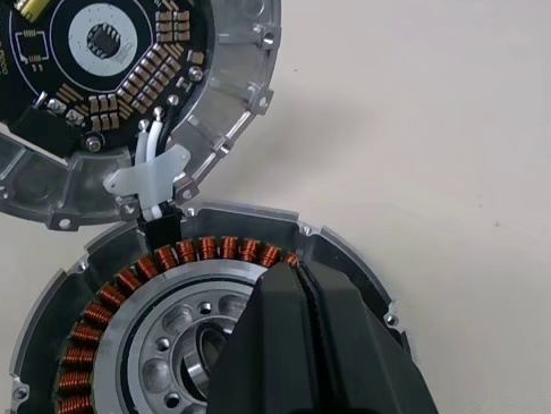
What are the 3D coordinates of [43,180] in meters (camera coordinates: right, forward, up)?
(-0.056, 0.105, 0.006)

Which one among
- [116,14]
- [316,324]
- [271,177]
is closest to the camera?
[316,324]

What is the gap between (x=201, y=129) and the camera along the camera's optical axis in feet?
0.403

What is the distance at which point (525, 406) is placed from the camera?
12.9 cm

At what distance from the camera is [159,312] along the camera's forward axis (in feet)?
0.368

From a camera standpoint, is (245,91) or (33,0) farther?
(245,91)

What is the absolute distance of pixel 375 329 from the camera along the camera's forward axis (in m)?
0.071

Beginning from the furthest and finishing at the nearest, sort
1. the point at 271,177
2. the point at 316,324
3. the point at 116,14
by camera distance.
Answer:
the point at 271,177 → the point at 116,14 → the point at 316,324

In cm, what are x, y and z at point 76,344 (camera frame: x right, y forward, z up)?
(-5.1, 10.9, -3.5)

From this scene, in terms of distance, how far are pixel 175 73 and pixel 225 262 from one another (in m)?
0.052

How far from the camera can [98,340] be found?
0.358 ft

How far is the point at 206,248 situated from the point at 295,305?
0.061 meters

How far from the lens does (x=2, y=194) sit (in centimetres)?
10.0

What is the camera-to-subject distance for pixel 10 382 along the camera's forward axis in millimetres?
121

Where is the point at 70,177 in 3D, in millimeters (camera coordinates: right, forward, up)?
(-51, 108, 7)

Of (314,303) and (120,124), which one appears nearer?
(314,303)

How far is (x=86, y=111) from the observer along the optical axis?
108 millimetres

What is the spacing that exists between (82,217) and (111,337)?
3.2 centimetres

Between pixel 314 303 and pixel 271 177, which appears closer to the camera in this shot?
pixel 314 303

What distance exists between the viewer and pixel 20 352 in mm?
99

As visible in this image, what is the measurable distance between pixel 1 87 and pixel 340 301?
84 mm
